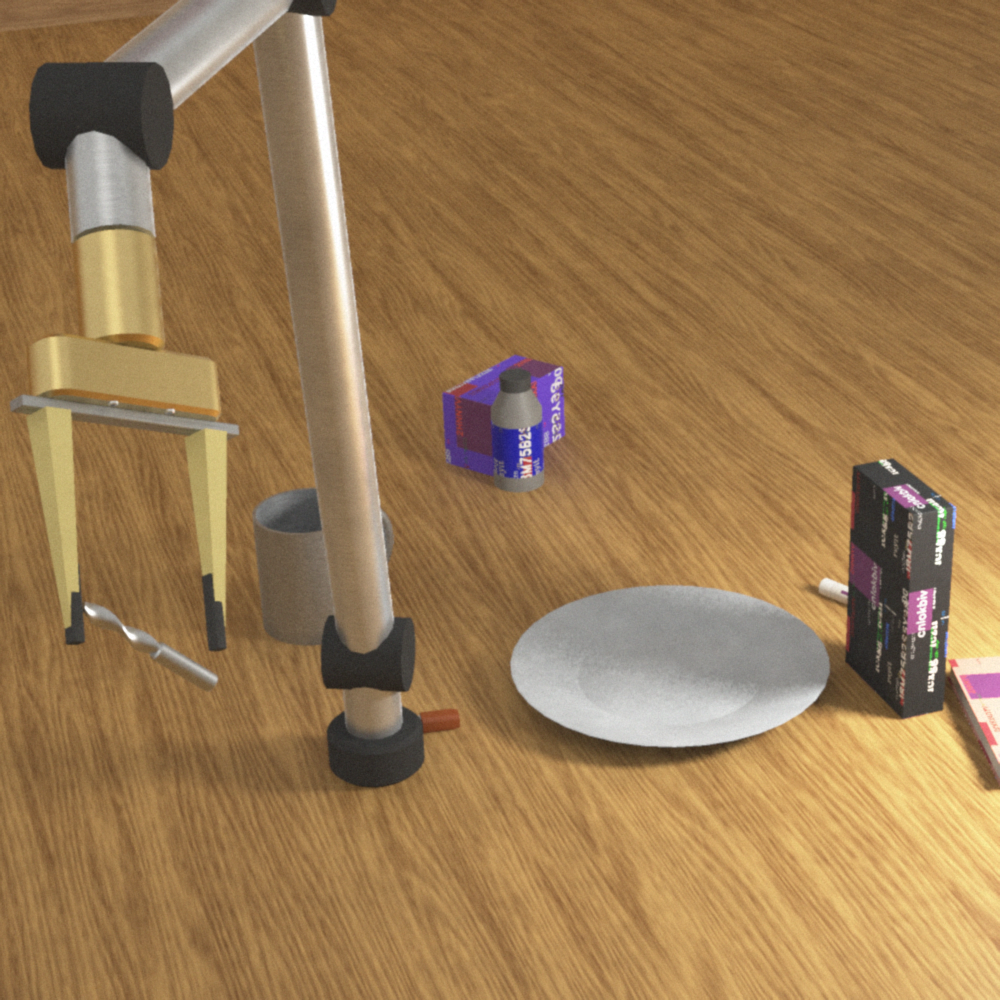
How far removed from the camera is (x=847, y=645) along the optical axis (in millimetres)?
1654

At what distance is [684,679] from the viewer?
1643 mm

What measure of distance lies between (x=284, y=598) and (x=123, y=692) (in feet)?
0.500

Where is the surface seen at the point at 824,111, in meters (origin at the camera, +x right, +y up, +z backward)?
(0.497, 0.596, -3.151)

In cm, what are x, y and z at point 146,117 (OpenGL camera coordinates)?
(-18.1, 19.6, -105.3)

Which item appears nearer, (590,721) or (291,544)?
(590,721)

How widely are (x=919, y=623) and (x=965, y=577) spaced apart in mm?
254

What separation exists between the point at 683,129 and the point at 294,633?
62.58 inches

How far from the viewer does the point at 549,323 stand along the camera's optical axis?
2.381m

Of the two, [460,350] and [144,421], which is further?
[460,350]

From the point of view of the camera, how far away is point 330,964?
4.409 feet

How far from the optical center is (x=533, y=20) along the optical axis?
3788 mm

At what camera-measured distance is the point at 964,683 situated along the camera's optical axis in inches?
62.82

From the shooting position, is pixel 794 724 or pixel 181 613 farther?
pixel 181 613

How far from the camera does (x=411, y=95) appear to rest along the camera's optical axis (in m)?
3.336

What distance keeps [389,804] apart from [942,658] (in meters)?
0.436

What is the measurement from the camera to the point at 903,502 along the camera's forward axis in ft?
5.006

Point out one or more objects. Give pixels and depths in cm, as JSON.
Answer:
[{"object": "box", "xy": [899, 586], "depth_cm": 154.8}, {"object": "plug", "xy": [440, 720], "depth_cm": 158.8}]
